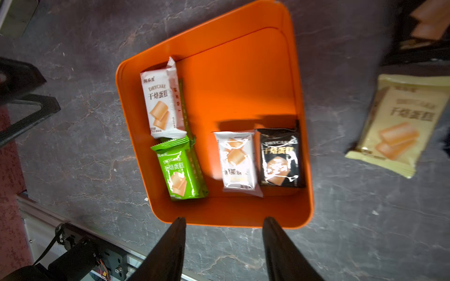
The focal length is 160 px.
<question>Looking at the image, is the pale yellow packet at (385, 149) situated on the gripper's left or right?</question>
<answer>right</answer>
<question>Which direction and how far sideways to align the fingertips with the white packet at (160, 80)?</question>
<answer>75 mm to the left</answer>
<question>Where's the green packet at (177, 156) relative to the claw, left or right?</question>
<answer>left</answer>
<question>If the end effector travels 60 mm straight along where it's pointed, does it stop short of the white packet at (160, 80)? Return a boolean.</question>
<answer>true</answer>
<question>By how much should the gripper move forward to bring its tips level with the green packet at (177, 156)?</question>
<answer>107 mm</answer>
